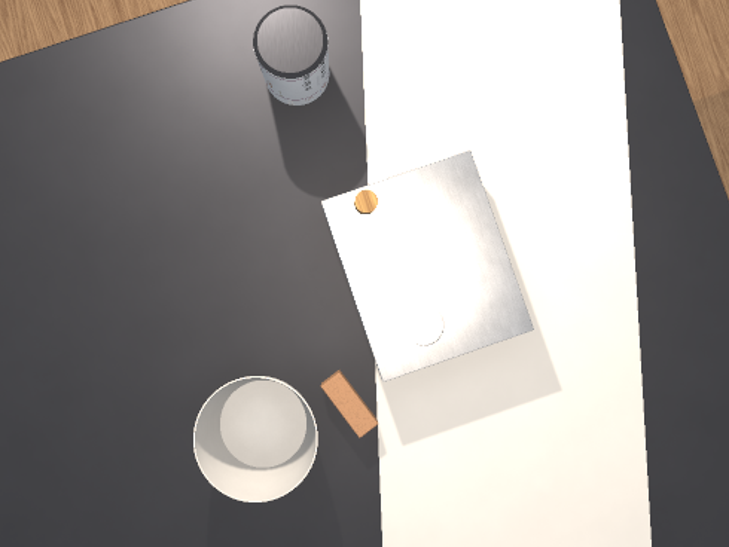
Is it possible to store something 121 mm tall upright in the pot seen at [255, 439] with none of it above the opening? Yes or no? no
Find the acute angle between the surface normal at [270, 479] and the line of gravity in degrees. 80 degrees
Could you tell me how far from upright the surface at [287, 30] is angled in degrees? 90 degrees
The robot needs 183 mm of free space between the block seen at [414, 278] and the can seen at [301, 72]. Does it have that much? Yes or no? no
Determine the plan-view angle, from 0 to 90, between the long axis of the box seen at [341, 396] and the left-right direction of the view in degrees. 53 degrees
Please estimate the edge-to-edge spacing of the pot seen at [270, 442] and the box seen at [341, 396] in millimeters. 21 mm
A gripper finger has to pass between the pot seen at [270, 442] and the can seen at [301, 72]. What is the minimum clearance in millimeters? 266 mm
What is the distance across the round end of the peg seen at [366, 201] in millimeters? 22 mm
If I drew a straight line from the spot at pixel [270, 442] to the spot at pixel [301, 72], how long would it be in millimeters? 365 mm
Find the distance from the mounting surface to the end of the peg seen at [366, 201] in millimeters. 27 mm
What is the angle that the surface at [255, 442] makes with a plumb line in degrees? 90 degrees
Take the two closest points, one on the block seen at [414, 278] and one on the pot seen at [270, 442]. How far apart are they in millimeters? 72 mm
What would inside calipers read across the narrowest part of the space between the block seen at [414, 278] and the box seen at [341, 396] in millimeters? 29 mm
